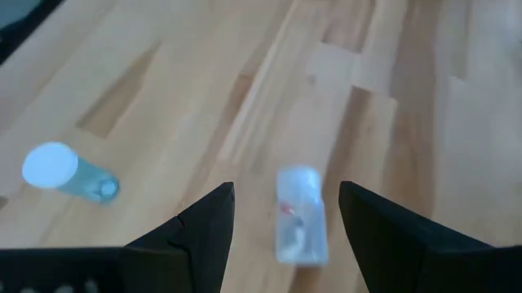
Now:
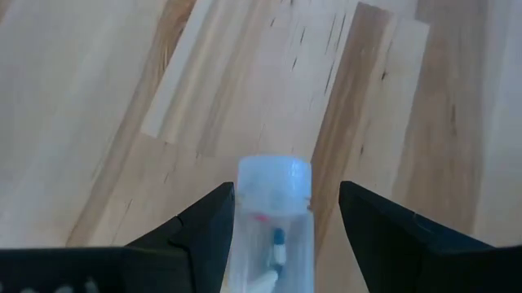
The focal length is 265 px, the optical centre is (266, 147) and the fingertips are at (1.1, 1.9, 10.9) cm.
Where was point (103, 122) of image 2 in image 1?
[194, 151]
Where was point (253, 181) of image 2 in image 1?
[283, 186]
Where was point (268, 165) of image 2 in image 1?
[293, 174]
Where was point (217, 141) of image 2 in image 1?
[264, 164]
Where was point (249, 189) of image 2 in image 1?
[281, 192]
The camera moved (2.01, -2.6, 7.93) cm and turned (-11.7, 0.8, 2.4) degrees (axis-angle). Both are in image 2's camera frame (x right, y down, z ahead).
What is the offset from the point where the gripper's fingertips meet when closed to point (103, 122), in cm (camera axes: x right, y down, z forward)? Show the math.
Match in image 1: (194, 151)
Lens distortion: small
Corrected for the turn = (194, 151) rotated by (11.7, -0.8, -2.4) degrees = (188, 99)
Parallax in x = 188 - 103 = 85 px
Pixels from centre = 188 - 266 = -78 px
Depth = (focal length · move right - pixels from centre · move ahead) / parallax = (265 · 2.01 - (-78) · 7.93) / 85 = (532.65 - (-618.54)) / 85 = 1151.19 / 85 = 13.5 cm
Right of the camera = (x - centre x) · depth / focal length = (103 - 266) · 13.5 / 265 = -8.3 cm
Down from the camera = (y - centre y) · depth / focal length = (122 - 147) · 13.5 / 265 = -1.3 cm
From the fingertips = (right, down, depth) - fingertips = (-8.3, -1.3, 13.5) - (1.1, 1.9, 10.9) = (-9.4, -3.2, 2.6) cm
Between the fingers? no
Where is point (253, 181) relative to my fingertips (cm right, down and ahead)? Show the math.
Match in image 1: (283, 186)
Lens distortion: small
Corrected for the turn = (283, 186) rotated by (11.7, -0.8, -2.4) degrees = (280, 131)
Parallax in y = 131 - 181 = -50 px
Pixels from centre = 131 - 147 = -16 px
Depth = (focal length · move down - pixels from centre · move ahead) / parallax = (265 · (-2.6) - (-16) · 7.93) / (-50) = (-689 - (-126.88)) / (-50) = -562.12 / (-50) = 11.2 cm
Right of the camera = (x - centre x) · depth / focal length = (253 - 266) · 11.2 / 265 = -0.5 cm
Down from the camera = (y - centre y) · depth / focal length = (181 - 147) · 11.2 / 265 = 1.4 cm
From the fingertips = (right, down, depth) - fingertips = (-0.5, 1.4, 11.2) - (1.1, 1.9, 10.9) = (-1.6, -0.5, 0.3) cm
Between the fingers? yes
